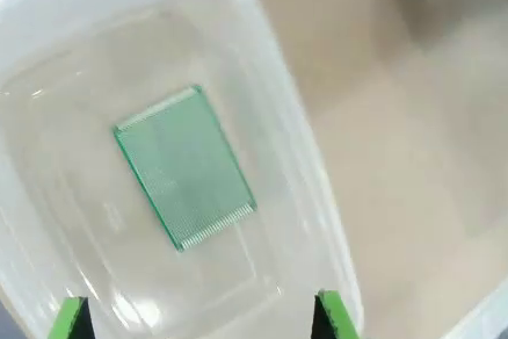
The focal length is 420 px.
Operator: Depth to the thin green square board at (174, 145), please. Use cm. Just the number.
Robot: 33.7
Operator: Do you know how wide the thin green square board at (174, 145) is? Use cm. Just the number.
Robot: 8.1
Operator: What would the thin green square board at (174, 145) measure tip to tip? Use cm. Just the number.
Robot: 12.0
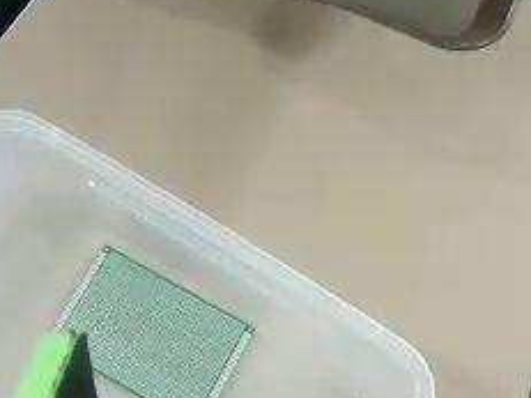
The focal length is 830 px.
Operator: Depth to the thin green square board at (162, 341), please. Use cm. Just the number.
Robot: 52.9
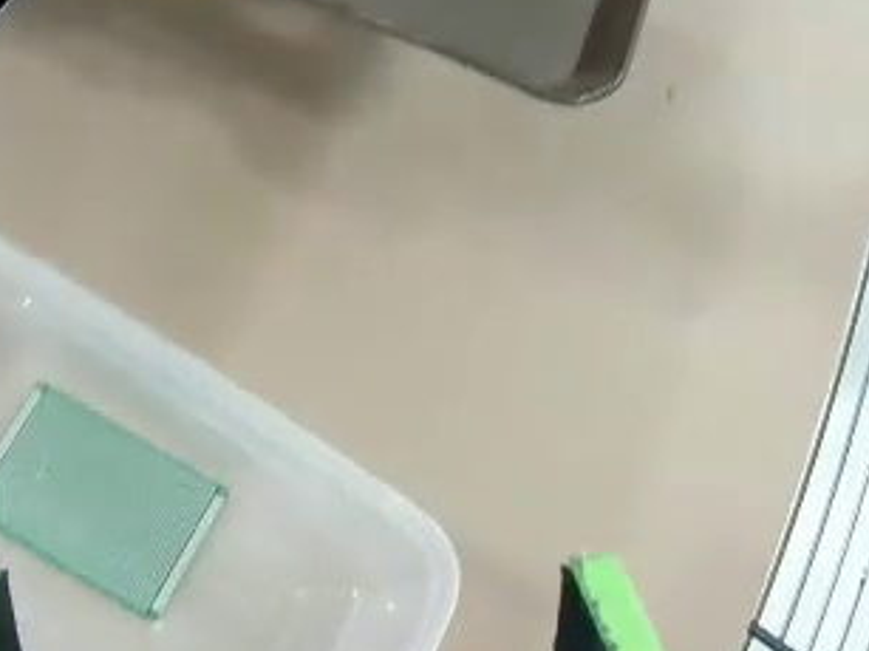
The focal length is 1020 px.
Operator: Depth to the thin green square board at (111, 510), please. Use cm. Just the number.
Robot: 52.0
